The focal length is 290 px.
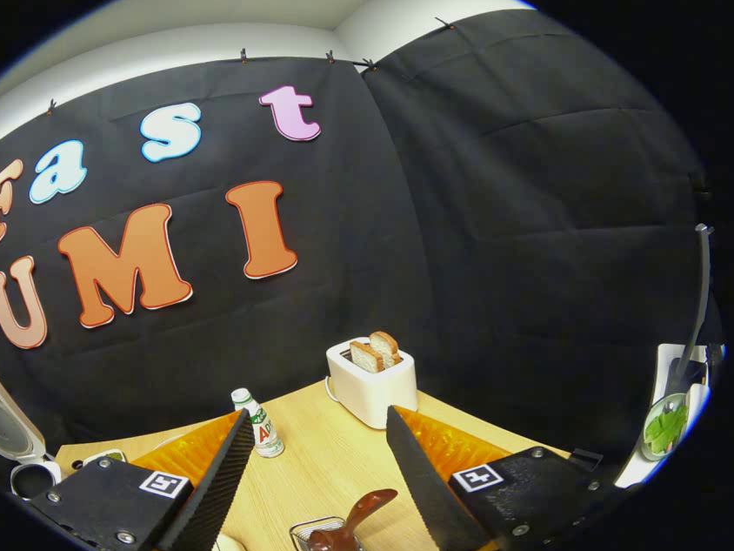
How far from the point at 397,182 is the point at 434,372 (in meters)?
0.88

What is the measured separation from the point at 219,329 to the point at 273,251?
300mm

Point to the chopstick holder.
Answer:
(303, 536)

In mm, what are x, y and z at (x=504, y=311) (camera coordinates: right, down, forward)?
(462, 123, 838)

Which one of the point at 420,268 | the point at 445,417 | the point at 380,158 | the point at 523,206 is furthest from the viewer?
the point at 420,268

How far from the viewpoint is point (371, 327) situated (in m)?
0.96

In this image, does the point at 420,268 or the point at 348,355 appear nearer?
the point at 348,355

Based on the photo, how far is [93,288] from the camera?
1.567 feet

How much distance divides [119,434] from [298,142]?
1.28 metres

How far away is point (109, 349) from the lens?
0.51 metres

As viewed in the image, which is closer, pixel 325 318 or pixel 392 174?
pixel 325 318

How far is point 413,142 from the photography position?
94.0cm

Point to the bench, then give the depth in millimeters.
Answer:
(320, 475), 383 millimeters

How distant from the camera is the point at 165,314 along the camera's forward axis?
0.60 m

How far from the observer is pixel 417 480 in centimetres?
8.3

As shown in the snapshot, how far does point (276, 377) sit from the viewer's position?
0.79 metres

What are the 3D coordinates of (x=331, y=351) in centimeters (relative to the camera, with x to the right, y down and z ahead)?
(-7.7, 19.6, 61.2)

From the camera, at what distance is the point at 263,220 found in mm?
745

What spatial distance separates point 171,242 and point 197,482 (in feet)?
2.43
